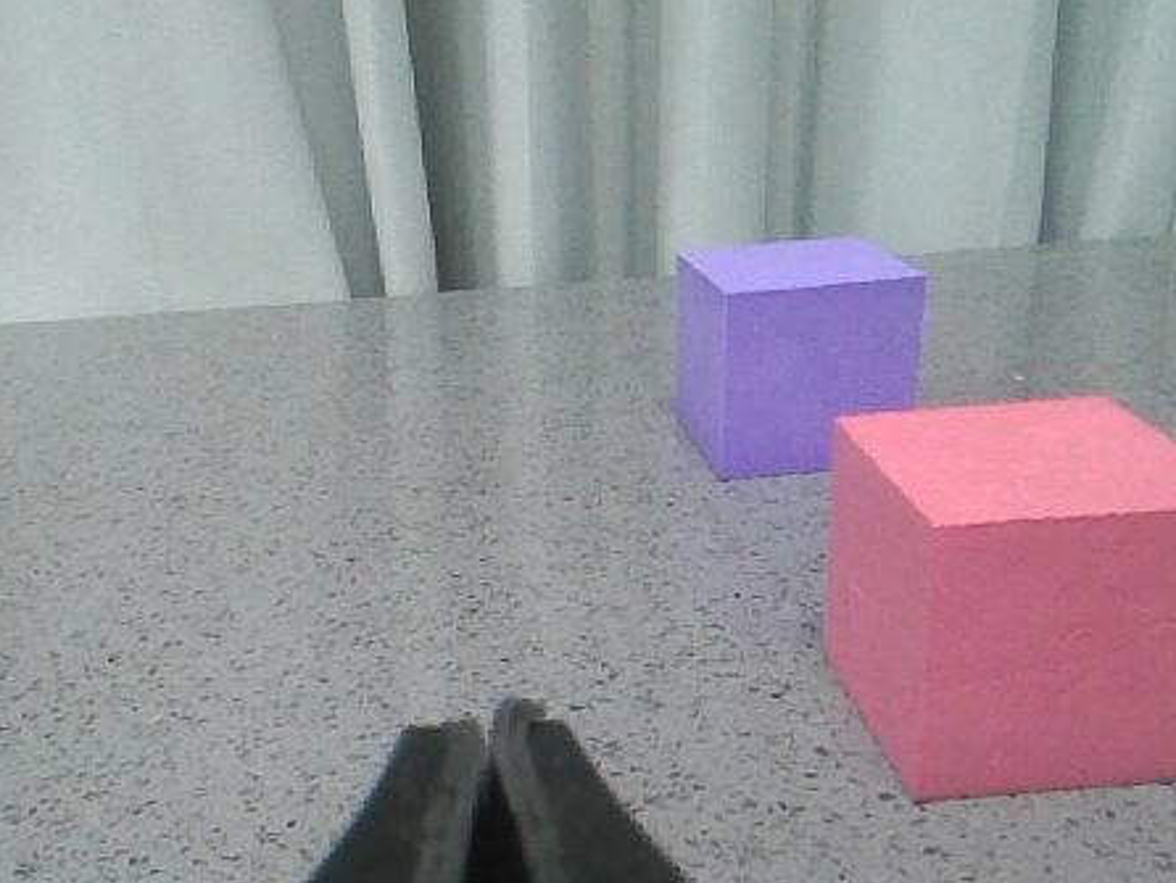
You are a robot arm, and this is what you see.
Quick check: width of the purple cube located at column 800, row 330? 0.075 m
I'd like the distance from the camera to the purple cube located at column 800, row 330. 0.384 m
